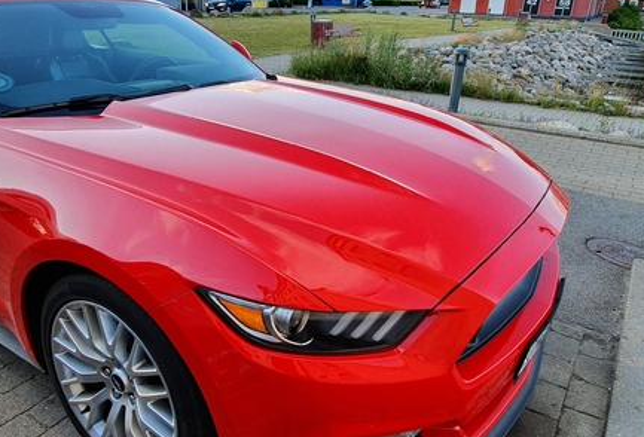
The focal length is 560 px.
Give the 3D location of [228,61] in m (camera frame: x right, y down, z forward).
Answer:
(-0.56, -0.93, 3.29)

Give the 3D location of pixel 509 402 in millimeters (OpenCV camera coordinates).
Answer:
(625, 614, 1918)

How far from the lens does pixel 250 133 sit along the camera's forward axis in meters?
2.15

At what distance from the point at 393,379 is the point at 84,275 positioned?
40.6 inches

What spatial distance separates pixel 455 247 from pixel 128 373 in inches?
44.0

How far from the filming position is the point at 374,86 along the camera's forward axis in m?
11.1

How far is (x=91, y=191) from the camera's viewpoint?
5.78ft

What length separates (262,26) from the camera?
94.1 ft

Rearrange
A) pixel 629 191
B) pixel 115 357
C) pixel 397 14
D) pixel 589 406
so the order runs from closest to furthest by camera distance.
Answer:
pixel 115 357 → pixel 589 406 → pixel 629 191 → pixel 397 14

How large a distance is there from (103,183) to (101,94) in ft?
2.99

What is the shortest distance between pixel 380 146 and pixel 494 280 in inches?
30.2

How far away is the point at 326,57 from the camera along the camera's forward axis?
11.4 metres

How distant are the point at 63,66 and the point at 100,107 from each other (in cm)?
39

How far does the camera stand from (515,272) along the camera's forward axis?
5.68 ft

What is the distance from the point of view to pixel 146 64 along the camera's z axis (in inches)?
113

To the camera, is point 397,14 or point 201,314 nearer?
point 201,314

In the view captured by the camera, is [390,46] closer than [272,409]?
No

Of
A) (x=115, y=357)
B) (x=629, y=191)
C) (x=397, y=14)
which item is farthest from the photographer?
(x=397, y=14)

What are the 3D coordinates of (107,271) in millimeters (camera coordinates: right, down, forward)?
(-645, 159, 1660)

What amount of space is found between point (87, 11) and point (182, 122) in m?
1.22

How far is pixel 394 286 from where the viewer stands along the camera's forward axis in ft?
4.99

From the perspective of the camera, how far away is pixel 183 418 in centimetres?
167

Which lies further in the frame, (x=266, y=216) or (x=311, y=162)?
(x=311, y=162)
